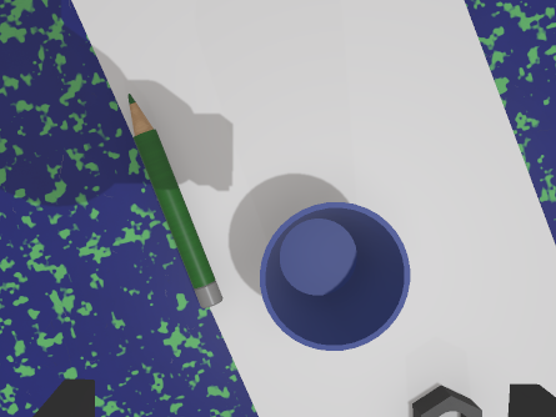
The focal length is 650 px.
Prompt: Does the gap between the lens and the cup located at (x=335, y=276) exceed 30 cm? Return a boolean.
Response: true

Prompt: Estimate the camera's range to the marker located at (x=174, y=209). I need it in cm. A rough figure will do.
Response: Approximately 39 cm.

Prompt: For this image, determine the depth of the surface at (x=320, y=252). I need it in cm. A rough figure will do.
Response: Approximately 41 cm.

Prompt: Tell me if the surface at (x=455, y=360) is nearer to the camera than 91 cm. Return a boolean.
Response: true

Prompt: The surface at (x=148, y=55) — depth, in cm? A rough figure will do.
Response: The camera is 40 cm from the surface at (x=148, y=55).

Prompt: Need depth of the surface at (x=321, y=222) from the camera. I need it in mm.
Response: Estimated at 405 mm.

